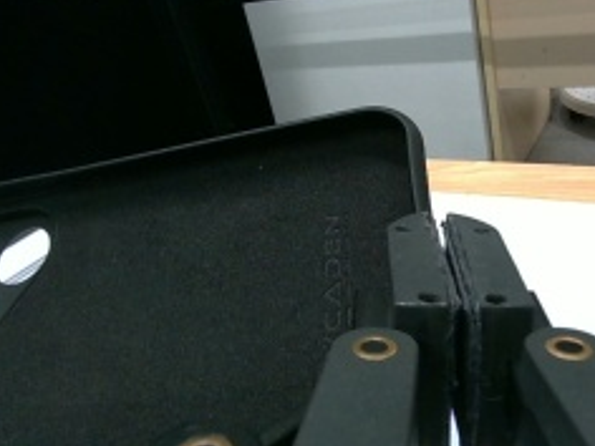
Q1. For this image, is the surface at column 530, row 278 less than 70 centimeters away from the camera? True or false?
A1. True

Q2. What's the distance between the surface at column 530, row 278 and the surface at column 104, row 74? (Unit: centimeters) Leave out the unit.
A2. 127.3

Q3. Where along the depth axis is the surface at column 104, row 74, counting from the camera? (Unit: centimeters) Leave out the unit.
A3. 137.6

Q4. Compare the depth of the surface at column 233, row 235 and the surface at column 71, row 8; which is closer to the camera?
A4. surface at column 233, row 235

Q5. Could you estimate how far the surface at column 104, row 3 is from the camera? (Unit: centimeters) Leave out the unit.
A5. 135.2

Q6. Estimate how far from the lens the surface at column 97, row 371 is. (Unit: centimeters) Leave out the unit.
A6. 11.3

